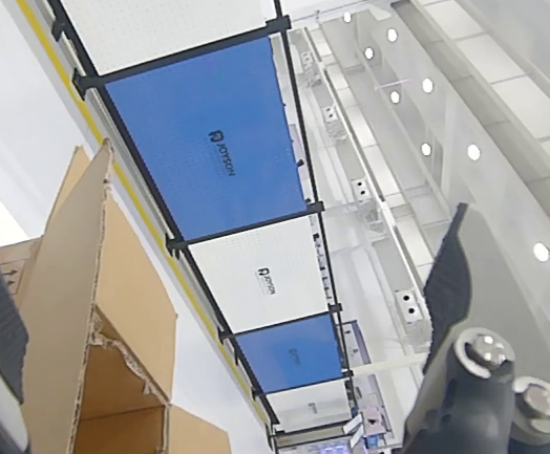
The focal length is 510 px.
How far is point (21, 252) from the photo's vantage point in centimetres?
36.4

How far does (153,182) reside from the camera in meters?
3.16

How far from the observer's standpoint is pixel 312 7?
31.457 feet

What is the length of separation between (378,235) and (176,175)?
6439 mm

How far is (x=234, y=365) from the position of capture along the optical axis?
487.4cm

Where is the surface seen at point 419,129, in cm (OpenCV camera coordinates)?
(289.5, -198.2, 1040.6)

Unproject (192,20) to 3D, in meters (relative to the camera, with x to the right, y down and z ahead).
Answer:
(-0.403, -1.035, 2.404)

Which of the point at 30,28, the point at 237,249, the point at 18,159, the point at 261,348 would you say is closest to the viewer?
the point at 18,159

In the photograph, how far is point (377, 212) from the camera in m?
9.26

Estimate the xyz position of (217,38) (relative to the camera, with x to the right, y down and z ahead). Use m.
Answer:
(-0.286, -0.972, 2.497)

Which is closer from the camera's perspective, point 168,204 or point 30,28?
point 30,28

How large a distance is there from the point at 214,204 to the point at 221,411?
1.73 m

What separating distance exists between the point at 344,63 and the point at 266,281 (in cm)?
797.7

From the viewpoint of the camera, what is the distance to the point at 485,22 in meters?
9.54

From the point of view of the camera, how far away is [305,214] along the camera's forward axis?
3.59 m

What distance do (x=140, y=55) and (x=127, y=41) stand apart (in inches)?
3.95

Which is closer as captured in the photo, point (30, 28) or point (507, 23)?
point (30, 28)

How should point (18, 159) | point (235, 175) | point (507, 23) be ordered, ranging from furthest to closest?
point (507, 23) > point (235, 175) > point (18, 159)

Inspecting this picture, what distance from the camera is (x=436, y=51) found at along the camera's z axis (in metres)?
9.98

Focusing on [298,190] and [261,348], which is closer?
[298,190]

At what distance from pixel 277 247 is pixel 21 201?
2278 mm

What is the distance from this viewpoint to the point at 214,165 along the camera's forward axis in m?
3.13

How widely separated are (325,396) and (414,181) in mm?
5463
